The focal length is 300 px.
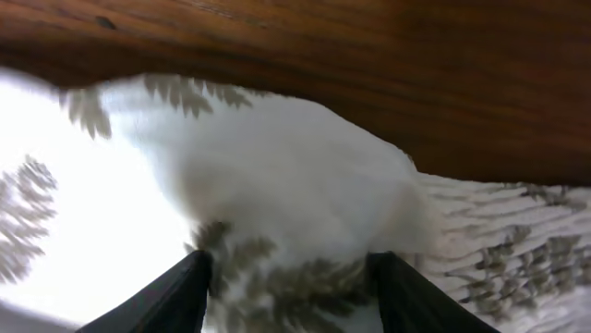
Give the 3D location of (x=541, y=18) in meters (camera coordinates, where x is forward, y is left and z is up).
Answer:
(0.109, -0.092, 0.054)

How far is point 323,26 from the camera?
4.17 inches

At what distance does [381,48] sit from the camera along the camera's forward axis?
4.29 inches

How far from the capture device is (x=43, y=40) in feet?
0.335

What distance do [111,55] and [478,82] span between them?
0.445 feet

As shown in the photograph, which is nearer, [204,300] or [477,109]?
[204,300]

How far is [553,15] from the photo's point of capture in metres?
0.109

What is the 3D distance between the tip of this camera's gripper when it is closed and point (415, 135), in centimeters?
7.1

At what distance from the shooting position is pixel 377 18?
106mm

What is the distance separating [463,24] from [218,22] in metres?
0.088

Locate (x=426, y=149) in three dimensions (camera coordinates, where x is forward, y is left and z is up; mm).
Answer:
(119, -53, 6)

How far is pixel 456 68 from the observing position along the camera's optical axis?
0.113 meters

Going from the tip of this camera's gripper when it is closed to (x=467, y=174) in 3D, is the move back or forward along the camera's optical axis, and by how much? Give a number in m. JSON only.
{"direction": "forward", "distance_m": 0.026}

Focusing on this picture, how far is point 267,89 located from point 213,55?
2.2 cm

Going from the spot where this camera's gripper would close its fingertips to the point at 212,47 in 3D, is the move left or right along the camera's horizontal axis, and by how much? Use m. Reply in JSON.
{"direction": "left", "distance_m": 0.028}

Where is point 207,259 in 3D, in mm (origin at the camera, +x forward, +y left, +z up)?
(93, 27, -29)

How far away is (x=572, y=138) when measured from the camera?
0.121 m

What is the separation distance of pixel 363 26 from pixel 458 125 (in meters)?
0.054

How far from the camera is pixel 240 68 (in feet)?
0.354

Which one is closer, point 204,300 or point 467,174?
point 204,300

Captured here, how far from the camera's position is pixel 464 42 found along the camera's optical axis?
0.362 ft

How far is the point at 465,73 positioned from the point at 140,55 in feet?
0.393

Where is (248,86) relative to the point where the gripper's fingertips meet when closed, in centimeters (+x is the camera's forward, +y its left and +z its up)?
(1.5, 1.6, 6.4)

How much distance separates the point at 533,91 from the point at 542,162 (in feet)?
0.097
